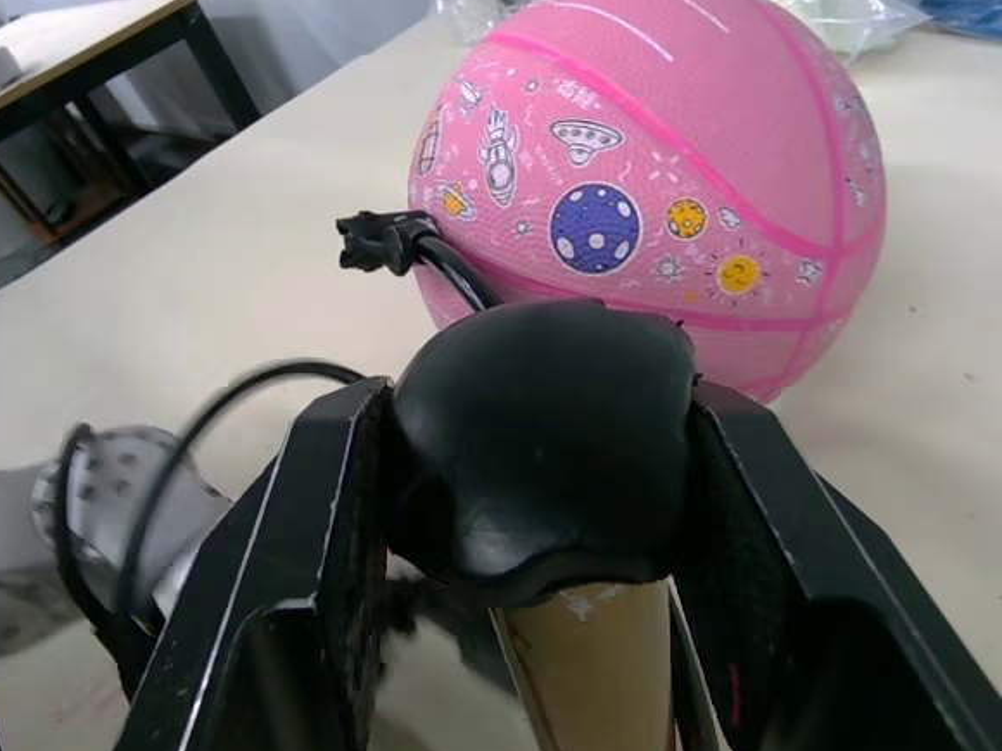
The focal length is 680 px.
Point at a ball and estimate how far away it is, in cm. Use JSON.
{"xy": [650, 144], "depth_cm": 20.0}
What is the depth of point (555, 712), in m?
0.101
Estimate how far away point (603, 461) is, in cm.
7.1
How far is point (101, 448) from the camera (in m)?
0.239
